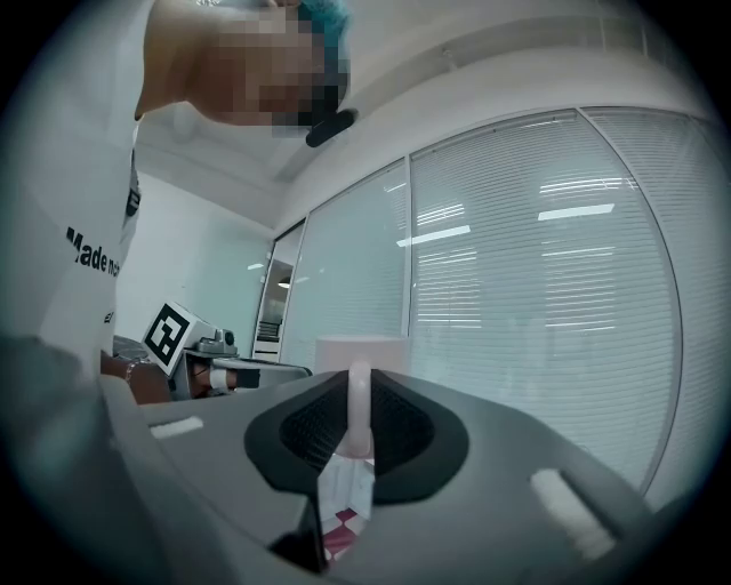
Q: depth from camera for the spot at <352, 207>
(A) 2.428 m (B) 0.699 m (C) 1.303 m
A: (C) 1.303 m
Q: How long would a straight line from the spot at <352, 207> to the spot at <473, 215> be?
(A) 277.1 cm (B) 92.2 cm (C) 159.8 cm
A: (B) 92.2 cm
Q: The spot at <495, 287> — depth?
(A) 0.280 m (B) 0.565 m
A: (B) 0.565 m
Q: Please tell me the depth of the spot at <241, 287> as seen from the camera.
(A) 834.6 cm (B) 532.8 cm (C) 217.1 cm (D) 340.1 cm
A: (C) 217.1 cm
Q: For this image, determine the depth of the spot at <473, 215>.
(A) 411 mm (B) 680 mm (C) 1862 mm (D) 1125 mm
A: (B) 680 mm
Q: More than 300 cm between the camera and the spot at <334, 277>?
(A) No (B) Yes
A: (A) No
